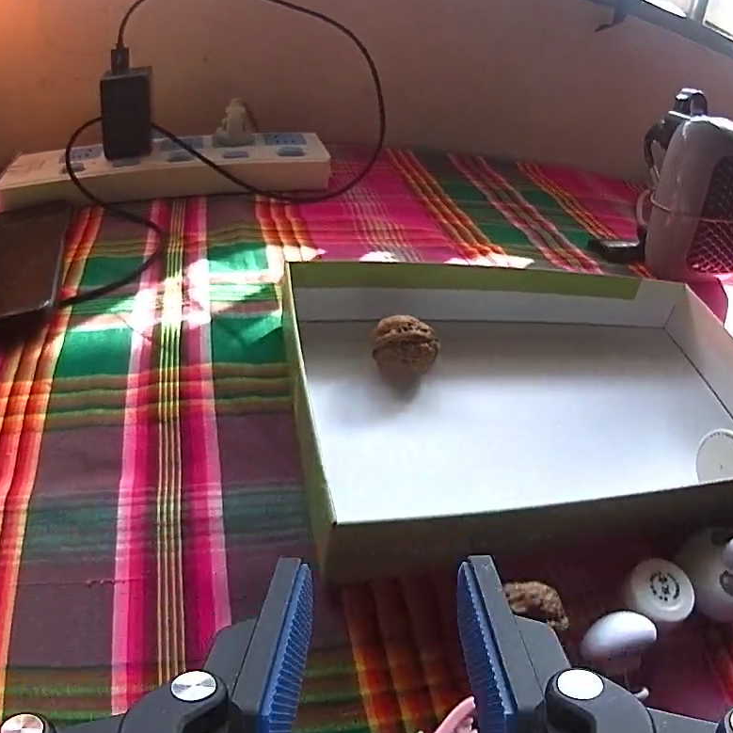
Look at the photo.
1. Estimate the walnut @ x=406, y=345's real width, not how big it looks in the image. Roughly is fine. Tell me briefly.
Close to 29 millimetres.
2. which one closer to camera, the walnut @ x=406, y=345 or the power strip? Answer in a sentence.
The walnut sits closer.
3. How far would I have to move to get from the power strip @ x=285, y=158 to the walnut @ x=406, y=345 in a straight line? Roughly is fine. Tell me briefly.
Roughly 233 millimetres in a straight line.
